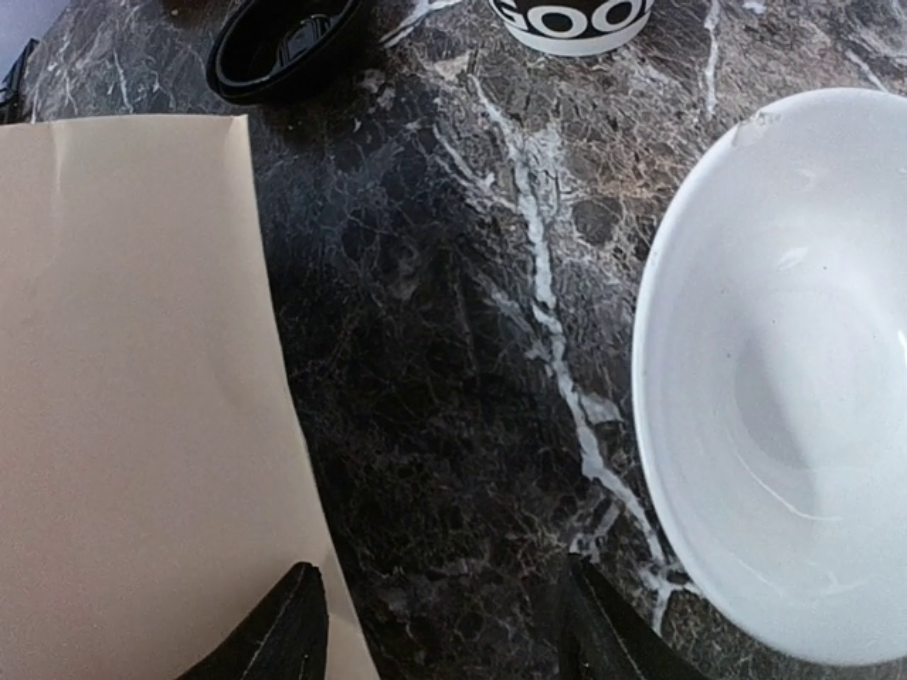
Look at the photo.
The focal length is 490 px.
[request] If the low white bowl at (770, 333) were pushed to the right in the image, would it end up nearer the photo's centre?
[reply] no
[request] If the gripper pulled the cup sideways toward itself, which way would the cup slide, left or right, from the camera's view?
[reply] left
